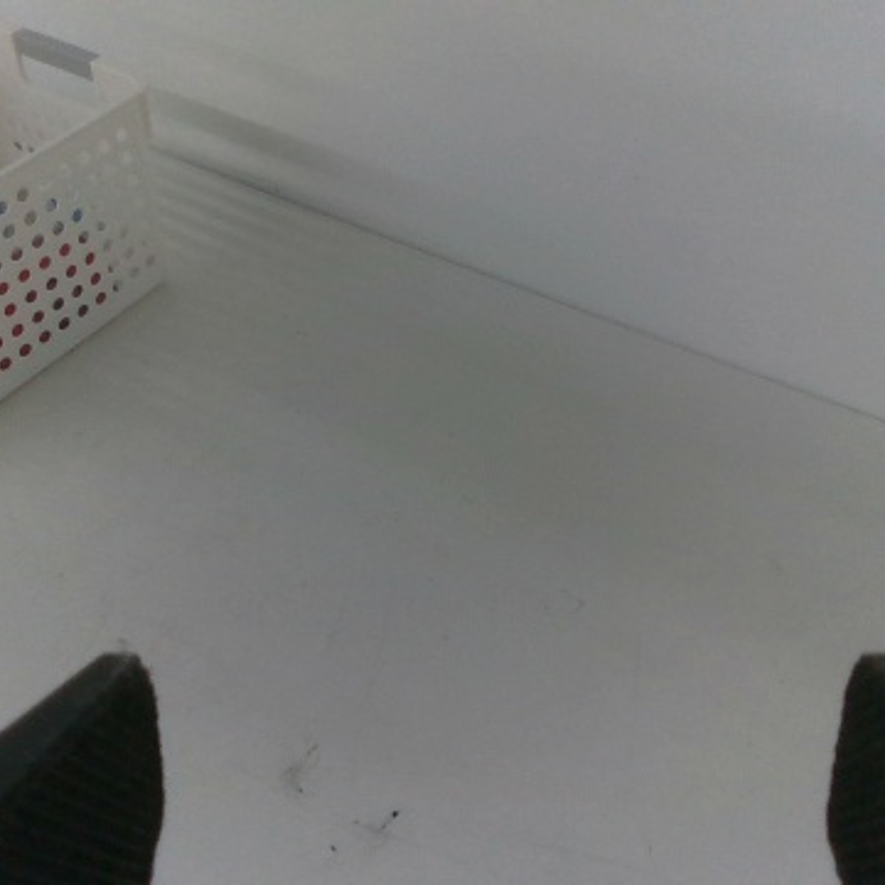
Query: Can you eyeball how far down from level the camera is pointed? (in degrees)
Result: 47°.
